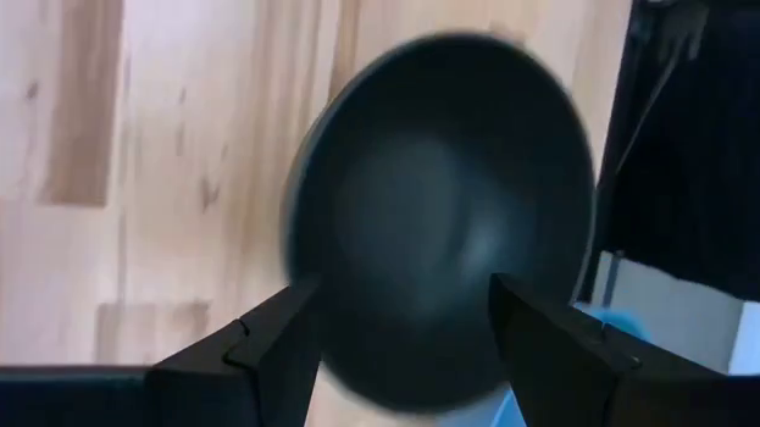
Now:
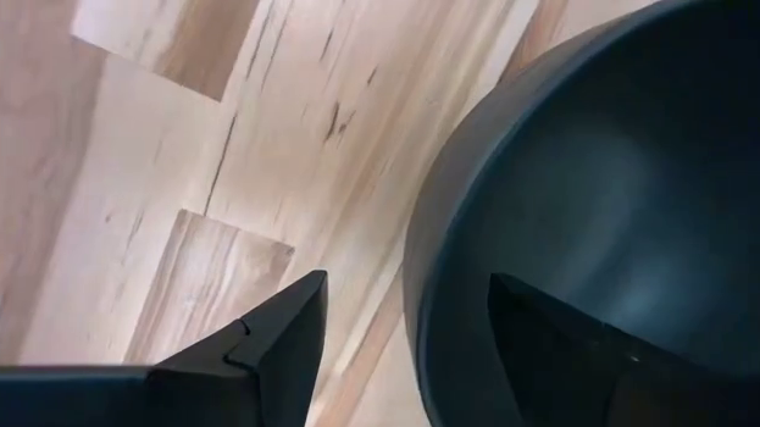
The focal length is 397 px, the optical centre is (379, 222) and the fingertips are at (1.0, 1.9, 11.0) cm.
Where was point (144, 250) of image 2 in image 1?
[75, 350]
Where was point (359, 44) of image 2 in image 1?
[205, 132]
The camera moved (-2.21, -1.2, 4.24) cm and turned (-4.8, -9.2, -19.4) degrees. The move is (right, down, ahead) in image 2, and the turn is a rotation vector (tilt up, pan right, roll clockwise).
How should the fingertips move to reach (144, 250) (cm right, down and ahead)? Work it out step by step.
Match in image 1: (75, 350)
Lens distortion: small
Corrected for the turn = (75, 350) rotated by (4.8, 9.2, 19.4) degrees = (152, 219)
Disparity in y = 219 - 250 = -31 px
Pixels from centre = 219 - 222 = -3 px
Depth = (focal length · move down - pixels from centre · move ahead) / disparity = (397 · (-1.2) - (-3) · 4.24) / (-31) = (-476.4 - (-12.72)) / (-31) = -463.68 / (-31) = 15.0 cm
Right of the camera = (x - centre x) · depth / focal length = (144 - 379) · 15.0 / 397 = -8.9 cm
Down from the camera = (y - centre y) · depth / focal length = (250 - 222) · 15.0 / 397 = 1.1 cm
From the fingertips = (right, down, depth) - fingertips = (-8.9, 1.1, 15.0) - (1.0, 1.9, 11.0) = (-9.9, -0.8, 4.0) cm
Would the fingertips close on that exact spot? no
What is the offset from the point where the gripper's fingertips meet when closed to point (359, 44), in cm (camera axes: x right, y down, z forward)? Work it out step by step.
Match in image 1: (205, 132)
Lens distortion: small
Corrected for the turn = (205, 132) rotated by (4.8, 9.2, 19.4) degrees = (315, 60)
Disparity in x = 315 - 359 = -44 px
Pixels from centre = 315 - 379 = -64 px
Depth = (focal length · move right - pixels from centre · move ahead) / disparity = (397 · (-2.21) - (-64) · 4.24) / (-44) = (-877.37 - (-271.36)) / (-44) = -606.01 / (-44) = 13.8 cm
Right of the camera = (x - centre x) · depth / focal length = (359 - 379) · 13.8 / 397 = -0.7 cm
Down from the camera = (y - centre y) · depth / focal length = (44 - 222) · 13.8 / 397 = -6.2 cm
From the fingertips = (right, down, depth) - fingertips = (-0.7, -6.2, 13.8) - (1.0, 1.9, 11.0) = (-1.7, -8.1, 2.8) cm
Would the fingertips close on that exact spot? no
